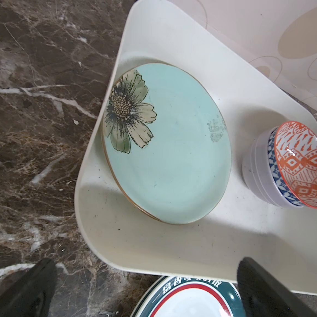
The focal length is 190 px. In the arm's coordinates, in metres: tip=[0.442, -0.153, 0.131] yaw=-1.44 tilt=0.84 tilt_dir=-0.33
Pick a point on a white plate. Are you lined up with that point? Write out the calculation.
White plate: at (184, 309)
Going straight down, the gripper lands at: (118, 258)
Gap right in the picture ~ 0.106 m
Gap up in the picture ~ -0.073 m
Picture right, in the arm's axes = (cos(yaw), sin(yaw)) = (cos(-1.44), sin(-1.44)) = (0.130, -0.991)
Picture up, in the arm's axes = (-sin(yaw), cos(yaw)) = (0.991, 0.130)
Move = gap right * picture right + gap up * picture up = 0.106 * (0.130, -0.991) + (-0.073) * (0.991, 0.130) = (-0.059, -0.115) m
Goal = tip + move = (0.442, -0.153) + (-0.059, -0.115) = (0.383, -0.268) m
Length of the move = sqrt((-0.059)**2 + (-0.115)**2) = 0.129 m
Lined up (within 0.02 m)? 0.129 >= 0.02, so no
